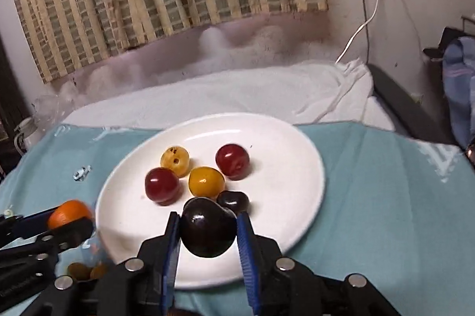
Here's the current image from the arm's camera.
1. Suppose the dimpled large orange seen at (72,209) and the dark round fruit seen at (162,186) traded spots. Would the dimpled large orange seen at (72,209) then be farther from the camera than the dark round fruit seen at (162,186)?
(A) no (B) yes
B
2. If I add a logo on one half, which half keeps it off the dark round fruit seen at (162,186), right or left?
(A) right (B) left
A
